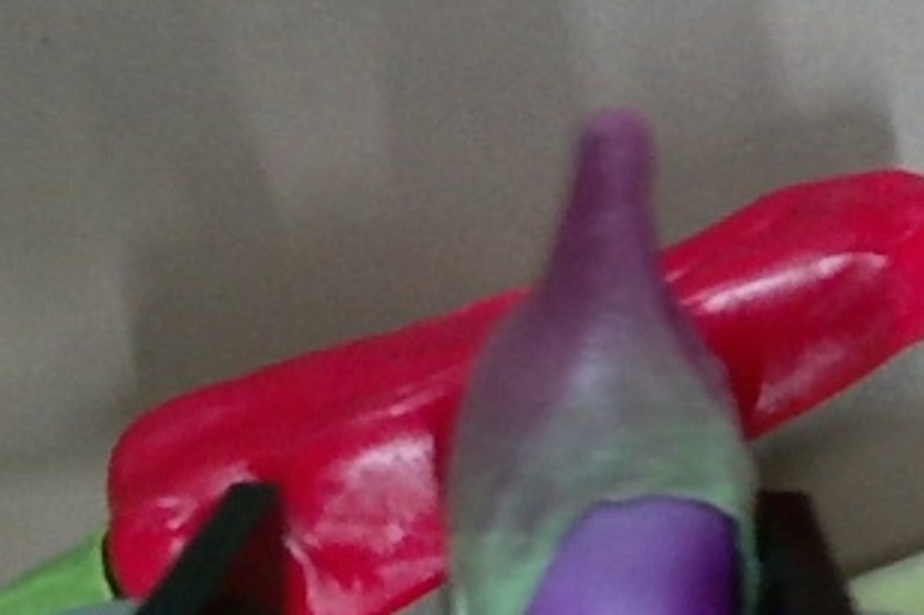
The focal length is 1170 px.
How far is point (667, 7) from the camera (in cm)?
19.0
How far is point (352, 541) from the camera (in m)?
0.155
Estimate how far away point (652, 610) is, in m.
0.122
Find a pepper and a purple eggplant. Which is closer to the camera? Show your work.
Pepper: pixel (826, 277), depth ≈ 15.3 cm
Purple eggplant: pixel (598, 463), depth ≈ 12.5 cm
Comparison: 12.5 < 15.3
Closer: purple eggplant
